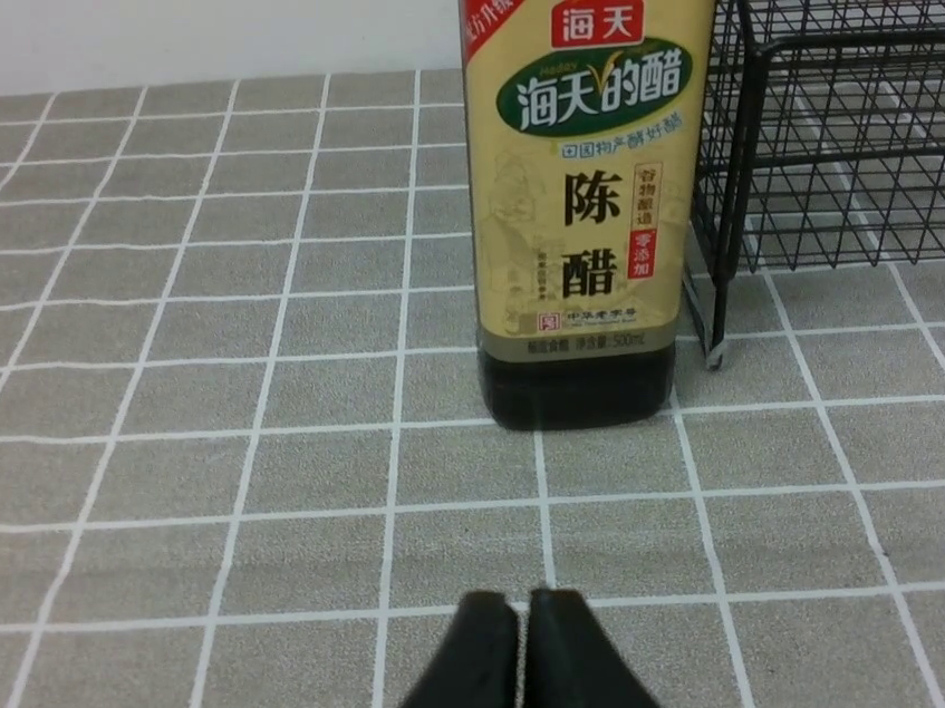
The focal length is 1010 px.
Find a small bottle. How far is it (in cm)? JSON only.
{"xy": [586, 68], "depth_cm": 24.8}
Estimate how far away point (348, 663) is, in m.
0.273
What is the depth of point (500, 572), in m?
0.297
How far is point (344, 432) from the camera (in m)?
0.343
